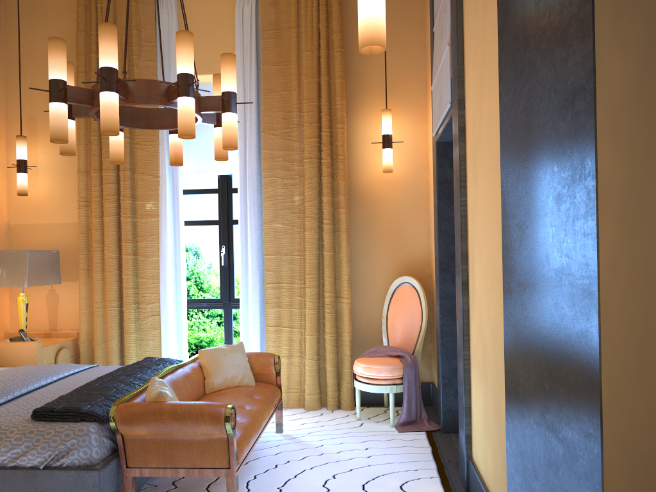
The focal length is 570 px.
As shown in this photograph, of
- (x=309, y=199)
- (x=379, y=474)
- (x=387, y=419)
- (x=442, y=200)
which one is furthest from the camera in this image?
(x=309, y=199)

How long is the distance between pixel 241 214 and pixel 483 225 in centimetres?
279

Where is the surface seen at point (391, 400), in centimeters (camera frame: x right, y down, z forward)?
(49, 109, 434)

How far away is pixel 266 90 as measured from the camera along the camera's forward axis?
16.3 feet

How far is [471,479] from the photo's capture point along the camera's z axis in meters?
3.06

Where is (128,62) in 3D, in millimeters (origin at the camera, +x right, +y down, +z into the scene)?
(-1768, -1732, 5033)

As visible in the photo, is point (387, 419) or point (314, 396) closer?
point (387, 419)

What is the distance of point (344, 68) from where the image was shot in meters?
5.07

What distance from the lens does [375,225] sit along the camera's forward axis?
5.05 metres

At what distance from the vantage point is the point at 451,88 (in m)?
3.35

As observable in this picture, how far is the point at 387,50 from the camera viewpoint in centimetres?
504

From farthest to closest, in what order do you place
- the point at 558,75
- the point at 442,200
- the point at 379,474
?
the point at 442,200, the point at 379,474, the point at 558,75

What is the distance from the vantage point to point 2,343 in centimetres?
458

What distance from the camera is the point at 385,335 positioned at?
491 cm

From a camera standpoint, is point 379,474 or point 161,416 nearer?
point 161,416

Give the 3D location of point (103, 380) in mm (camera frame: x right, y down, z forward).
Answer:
(-1341, 734, 3392)

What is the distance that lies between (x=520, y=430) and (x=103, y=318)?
450 cm

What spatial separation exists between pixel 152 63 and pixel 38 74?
1150 millimetres

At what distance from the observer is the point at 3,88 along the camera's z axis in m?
5.29

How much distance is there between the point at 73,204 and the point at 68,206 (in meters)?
0.05

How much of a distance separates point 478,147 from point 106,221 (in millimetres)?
3493

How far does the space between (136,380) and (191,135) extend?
1.57 metres

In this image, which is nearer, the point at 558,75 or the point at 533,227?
the point at 558,75
